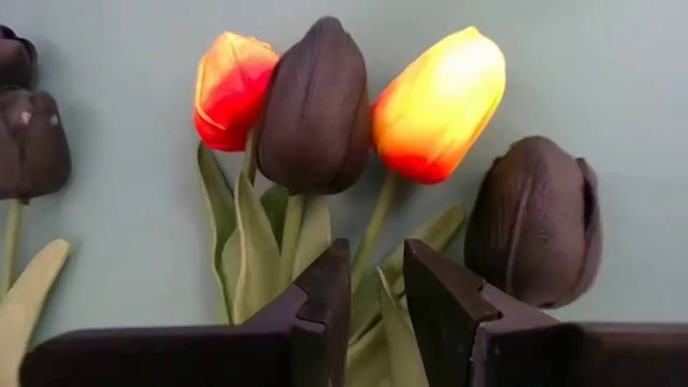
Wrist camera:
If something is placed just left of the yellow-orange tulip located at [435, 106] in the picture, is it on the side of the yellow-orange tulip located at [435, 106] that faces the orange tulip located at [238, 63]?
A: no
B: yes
B
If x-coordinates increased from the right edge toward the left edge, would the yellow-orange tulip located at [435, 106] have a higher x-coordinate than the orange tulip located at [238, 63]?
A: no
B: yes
A
